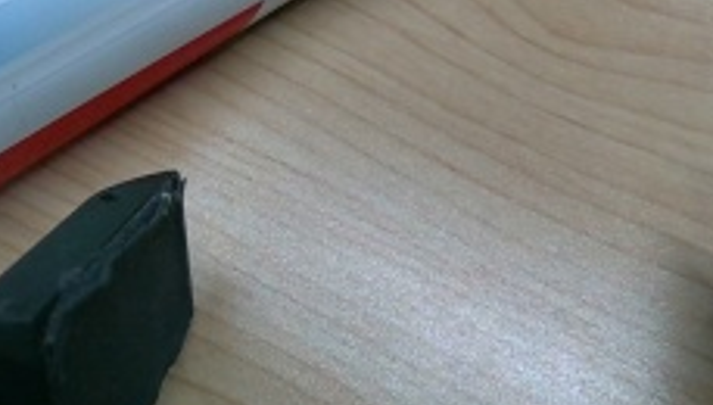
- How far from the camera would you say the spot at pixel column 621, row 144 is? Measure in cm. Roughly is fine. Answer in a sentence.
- The depth of the spot at pixel column 621, row 144 is 11 cm.
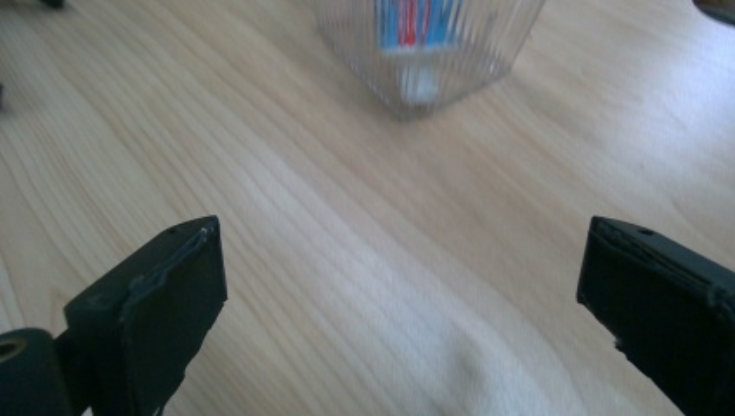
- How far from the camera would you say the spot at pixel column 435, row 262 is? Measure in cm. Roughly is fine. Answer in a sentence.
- The depth of the spot at pixel column 435, row 262 is 16 cm.
